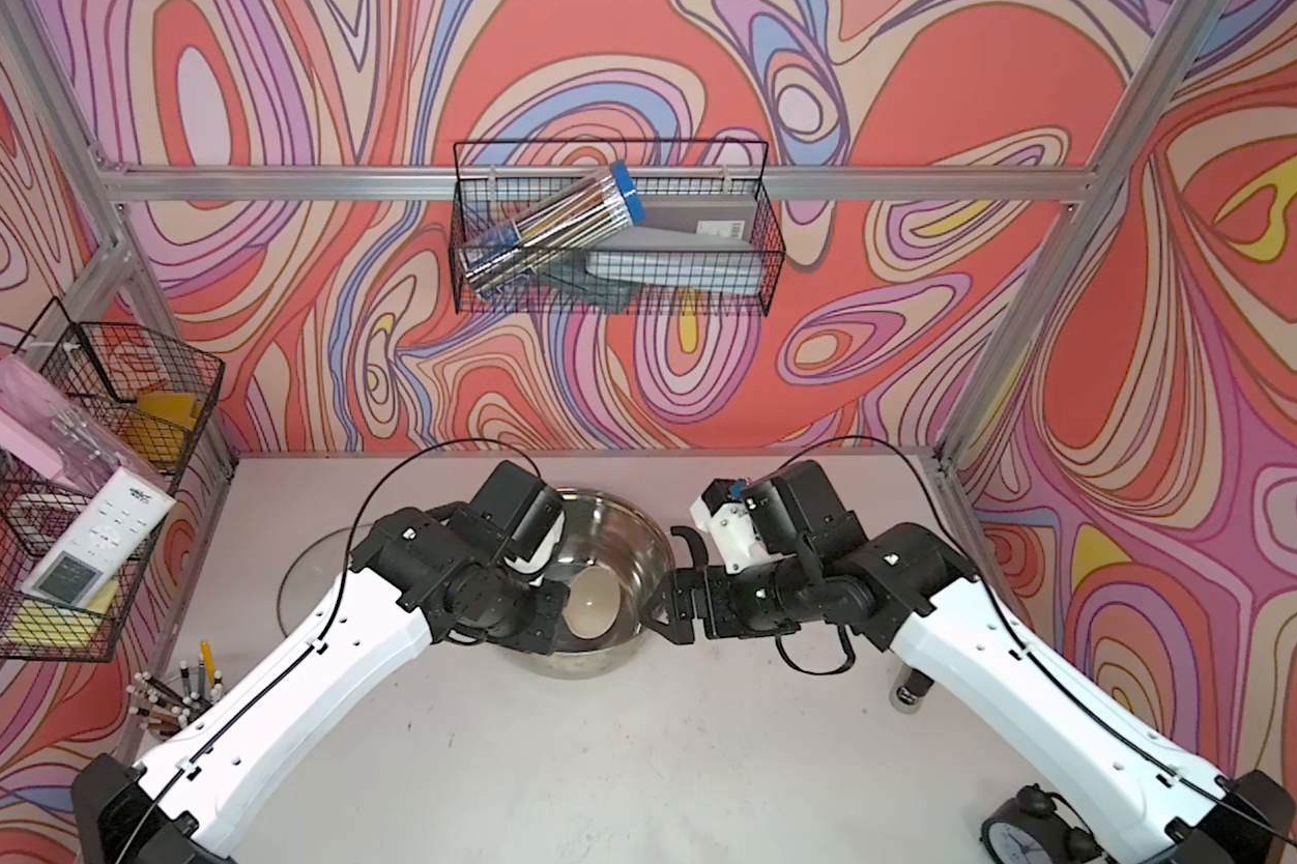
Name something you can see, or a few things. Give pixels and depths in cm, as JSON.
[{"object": "grey white box in basket", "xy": [704, 241], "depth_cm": 90.0}, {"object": "pink box in basket", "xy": [25, 407], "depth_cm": 68.5}, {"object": "white remote control", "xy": [115, 521], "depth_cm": 69.3}, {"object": "tube of straws blue cap", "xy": [607, 204], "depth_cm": 78.8}, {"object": "yellow object in basket", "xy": [159, 422], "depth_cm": 79.2}]
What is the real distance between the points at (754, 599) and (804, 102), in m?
0.609
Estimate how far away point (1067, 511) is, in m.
0.991
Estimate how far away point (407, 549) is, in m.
0.510
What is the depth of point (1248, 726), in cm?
73.4
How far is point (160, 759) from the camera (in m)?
0.431
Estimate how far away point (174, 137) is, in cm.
88.1
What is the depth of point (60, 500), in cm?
70.5
